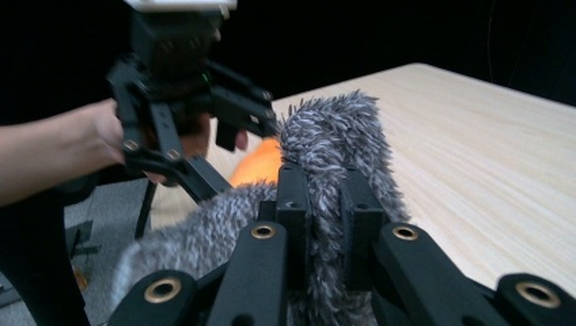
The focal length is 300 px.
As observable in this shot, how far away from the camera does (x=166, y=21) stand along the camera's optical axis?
0.587ft

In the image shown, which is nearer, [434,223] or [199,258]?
[199,258]

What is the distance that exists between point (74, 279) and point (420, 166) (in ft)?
1.683

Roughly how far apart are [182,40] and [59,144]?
0.171 m

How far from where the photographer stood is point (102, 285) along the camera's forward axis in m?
1.091

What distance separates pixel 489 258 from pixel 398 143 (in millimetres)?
194

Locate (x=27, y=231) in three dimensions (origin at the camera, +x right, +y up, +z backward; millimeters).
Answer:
(-322, -85, -363)

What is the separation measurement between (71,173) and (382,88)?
20.05 inches

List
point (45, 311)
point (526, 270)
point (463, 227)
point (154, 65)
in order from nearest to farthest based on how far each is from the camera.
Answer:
point (154, 65) < point (526, 270) < point (463, 227) < point (45, 311)

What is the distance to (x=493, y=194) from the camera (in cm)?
30.5

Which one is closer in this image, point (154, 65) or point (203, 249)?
point (203, 249)

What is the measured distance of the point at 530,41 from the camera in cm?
122.7

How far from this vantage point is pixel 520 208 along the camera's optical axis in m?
0.286

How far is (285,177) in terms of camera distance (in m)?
0.088

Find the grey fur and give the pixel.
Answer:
[333, 136]

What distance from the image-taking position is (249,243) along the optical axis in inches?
2.48

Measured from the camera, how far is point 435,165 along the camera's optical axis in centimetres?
35.7

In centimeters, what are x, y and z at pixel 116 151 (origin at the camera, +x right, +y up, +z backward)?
(-15.2, 1.0, -26.1)
